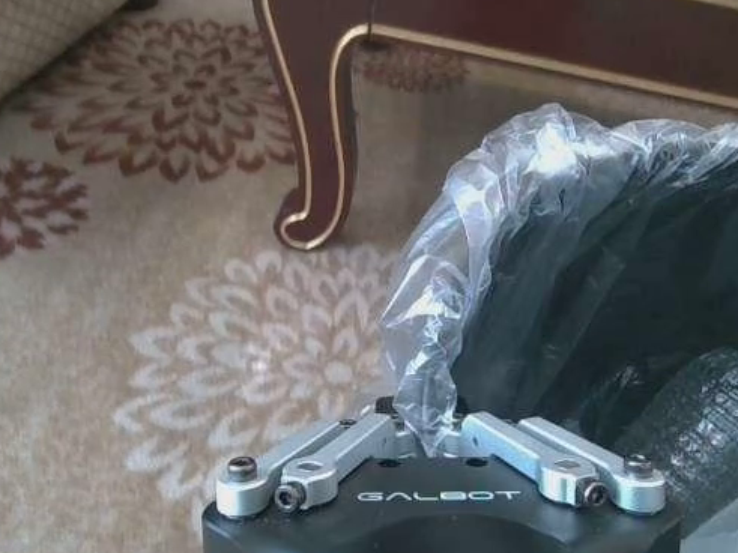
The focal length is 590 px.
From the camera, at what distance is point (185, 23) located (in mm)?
1255

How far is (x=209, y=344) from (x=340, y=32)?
363mm

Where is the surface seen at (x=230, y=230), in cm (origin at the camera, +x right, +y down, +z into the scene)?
(-18.7, -6.2, 81.2)

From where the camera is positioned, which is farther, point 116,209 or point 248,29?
point 248,29

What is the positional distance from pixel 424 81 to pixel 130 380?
0.865 meters

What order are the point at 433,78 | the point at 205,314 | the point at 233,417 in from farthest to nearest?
the point at 433,78 > the point at 205,314 > the point at 233,417

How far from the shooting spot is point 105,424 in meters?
0.584

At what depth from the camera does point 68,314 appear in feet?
2.208

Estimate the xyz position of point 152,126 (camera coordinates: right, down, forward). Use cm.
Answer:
(-34.8, -24.1, 96.4)

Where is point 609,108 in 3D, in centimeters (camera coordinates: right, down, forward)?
(52.0, -36.1, 125.5)

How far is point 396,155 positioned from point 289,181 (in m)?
0.201

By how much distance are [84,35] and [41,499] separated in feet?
3.072

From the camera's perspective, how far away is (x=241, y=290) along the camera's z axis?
2.410 ft

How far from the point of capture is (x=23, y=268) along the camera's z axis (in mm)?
713

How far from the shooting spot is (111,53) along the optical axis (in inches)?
43.97

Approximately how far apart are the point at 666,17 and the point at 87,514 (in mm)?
688

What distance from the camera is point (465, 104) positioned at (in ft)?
3.852

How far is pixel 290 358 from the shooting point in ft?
2.201

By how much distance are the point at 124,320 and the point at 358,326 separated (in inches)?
10.53

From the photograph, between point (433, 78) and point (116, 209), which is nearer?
point (116, 209)

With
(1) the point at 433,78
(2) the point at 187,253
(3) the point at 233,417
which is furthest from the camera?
(1) the point at 433,78

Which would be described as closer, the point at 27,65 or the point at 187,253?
the point at 187,253

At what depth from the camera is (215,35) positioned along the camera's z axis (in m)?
1.237
